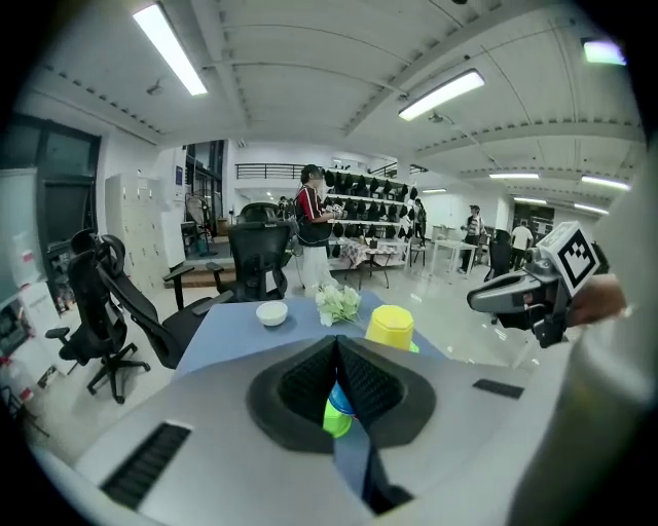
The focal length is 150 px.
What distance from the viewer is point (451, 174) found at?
347.0cm

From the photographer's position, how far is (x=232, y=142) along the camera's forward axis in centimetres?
461.0

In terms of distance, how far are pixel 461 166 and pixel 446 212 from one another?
1621mm

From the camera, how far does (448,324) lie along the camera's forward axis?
1498 millimetres

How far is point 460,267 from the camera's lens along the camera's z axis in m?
3.180

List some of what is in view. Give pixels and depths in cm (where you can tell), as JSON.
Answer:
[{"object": "person", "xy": [312, 222], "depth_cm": 163.4}, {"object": "yellow cup", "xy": [391, 327]}]

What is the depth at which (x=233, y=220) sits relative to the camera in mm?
5254

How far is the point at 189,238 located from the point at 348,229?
3.755 metres

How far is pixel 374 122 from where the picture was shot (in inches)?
83.78

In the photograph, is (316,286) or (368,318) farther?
(316,286)

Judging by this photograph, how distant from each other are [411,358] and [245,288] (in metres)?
1.186

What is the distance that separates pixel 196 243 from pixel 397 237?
4624 mm

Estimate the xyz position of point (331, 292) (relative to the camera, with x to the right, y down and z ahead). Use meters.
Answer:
(-0.006, 0.100, 0.505)

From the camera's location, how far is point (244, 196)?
5601 mm

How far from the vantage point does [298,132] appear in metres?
2.437

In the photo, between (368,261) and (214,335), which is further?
(368,261)

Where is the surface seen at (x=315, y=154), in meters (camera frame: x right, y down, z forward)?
(-0.708, -4.171, 5.285)

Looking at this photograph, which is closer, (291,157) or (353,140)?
(353,140)
